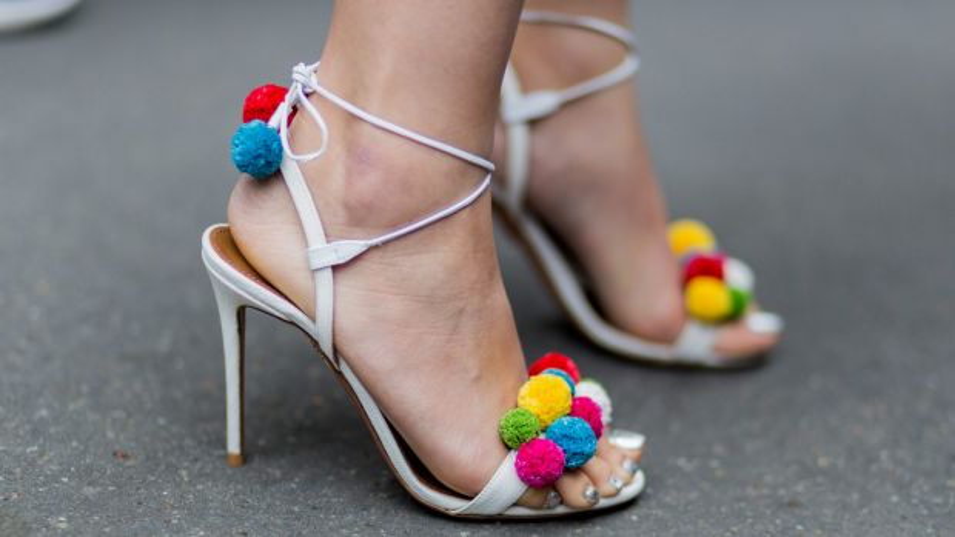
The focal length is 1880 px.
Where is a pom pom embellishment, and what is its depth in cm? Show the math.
Pixel: (555, 422)
Endpoints: (532, 486), (573, 363)
Apparent span = √((573 − 532)² + (486 − 363)²) = 130 px
Real span ≈ 6.0 cm
Depth = focal length × real span ÷ apparent span = 1880 × 6.0 ÷ 130 = 86.8 cm
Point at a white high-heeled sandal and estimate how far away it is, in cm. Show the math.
Pixel: (319, 331)
Endpoints: (270, 122), (489, 516)
Apparent span = √((489 − 270)² + (516 − 122)²) = 451 px
Real span ≈ 20.7 cm
Depth = focal length × real span ÷ apparent span = 1880 × 20.7 ÷ 451 = 86.3 cm
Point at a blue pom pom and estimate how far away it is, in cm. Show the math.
Pixel: (258, 150)
Endpoints: (250, 122), (264, 177)
Apparent span = √((264 − 250)² + (177 − 122)²) = 57 px
Real span ≈ 2.6 cm
Depth = focal length × real span ÷ apparent span = 1880 × 2.6 ÷ 57 = 85.8 cm
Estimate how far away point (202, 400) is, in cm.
97.2
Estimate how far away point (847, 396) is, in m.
1.04
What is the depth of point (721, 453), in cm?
96.5
